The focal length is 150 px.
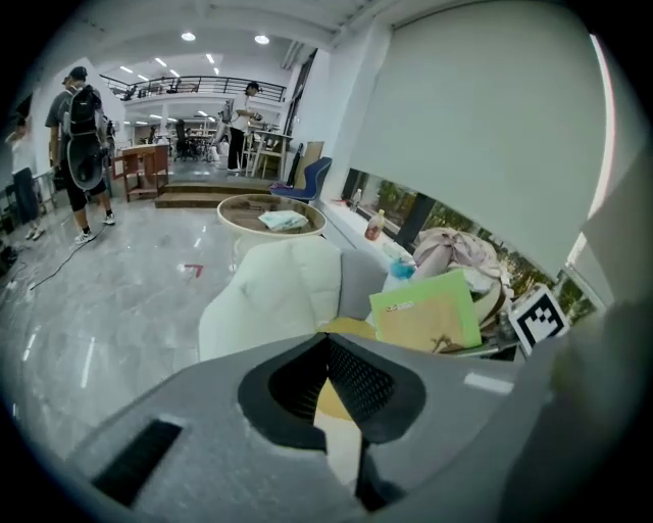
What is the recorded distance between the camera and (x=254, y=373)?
5.3 centimetres

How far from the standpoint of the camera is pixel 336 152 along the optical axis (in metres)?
1.327

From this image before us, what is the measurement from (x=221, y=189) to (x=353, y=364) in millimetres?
2547

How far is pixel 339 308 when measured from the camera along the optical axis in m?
0.672

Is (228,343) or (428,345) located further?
(228,343)

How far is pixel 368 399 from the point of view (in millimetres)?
61

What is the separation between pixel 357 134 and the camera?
1265 mm

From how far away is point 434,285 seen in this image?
212 millimetres

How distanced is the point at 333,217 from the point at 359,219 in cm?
23.6

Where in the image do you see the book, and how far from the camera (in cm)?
(422,311), 21.0 cm

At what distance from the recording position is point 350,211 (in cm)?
144.7

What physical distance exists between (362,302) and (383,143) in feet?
3.968

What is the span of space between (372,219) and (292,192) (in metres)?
0.854

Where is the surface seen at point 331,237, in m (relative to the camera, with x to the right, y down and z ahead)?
(0.038, -0.192, 1.375)

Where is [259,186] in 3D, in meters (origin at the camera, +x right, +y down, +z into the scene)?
(-1.006, -1.086, 2.087)

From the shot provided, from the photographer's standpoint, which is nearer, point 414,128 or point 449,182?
point 449,182

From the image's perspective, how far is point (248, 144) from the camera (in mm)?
1934

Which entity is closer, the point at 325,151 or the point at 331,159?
the point at 331,159
